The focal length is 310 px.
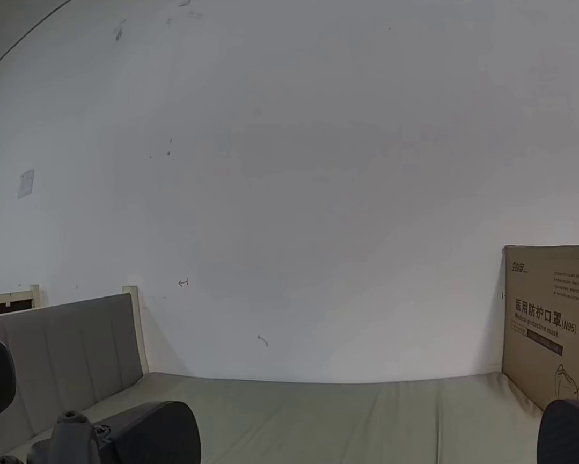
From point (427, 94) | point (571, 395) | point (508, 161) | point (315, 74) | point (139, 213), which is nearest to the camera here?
point (571, 395)

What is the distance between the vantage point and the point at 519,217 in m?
0.900

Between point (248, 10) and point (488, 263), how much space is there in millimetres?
1557

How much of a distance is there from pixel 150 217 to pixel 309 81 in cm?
86.1

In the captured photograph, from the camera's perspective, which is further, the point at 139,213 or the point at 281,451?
the point at 139,213

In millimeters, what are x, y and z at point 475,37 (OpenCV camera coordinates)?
(728, -876, 979)

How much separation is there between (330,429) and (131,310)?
3.128 ft

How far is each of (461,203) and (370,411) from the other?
78.0 centimetres

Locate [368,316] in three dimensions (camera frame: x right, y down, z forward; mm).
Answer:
(275, 298, 1024)

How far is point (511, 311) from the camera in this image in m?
0.845

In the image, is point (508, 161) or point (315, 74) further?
point (315, 74)

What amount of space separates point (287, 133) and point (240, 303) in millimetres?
665

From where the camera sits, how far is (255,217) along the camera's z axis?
45.25 inches

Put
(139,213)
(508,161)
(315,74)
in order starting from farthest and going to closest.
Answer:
(139,213) > (315,74) > (508,161)

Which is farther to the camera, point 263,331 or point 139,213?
point 139,213

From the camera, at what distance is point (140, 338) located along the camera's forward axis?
1220 millimetres

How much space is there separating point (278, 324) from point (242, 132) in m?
0.752

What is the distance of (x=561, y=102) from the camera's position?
0.855 meters

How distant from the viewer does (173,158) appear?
126.2 cm

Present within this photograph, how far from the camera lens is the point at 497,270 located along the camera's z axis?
917 millimetres

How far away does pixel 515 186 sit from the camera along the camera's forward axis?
90.9 centimetres

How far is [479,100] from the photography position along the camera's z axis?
96.7cm

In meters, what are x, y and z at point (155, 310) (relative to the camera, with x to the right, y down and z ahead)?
(-0.596, 0.319, 1.239)
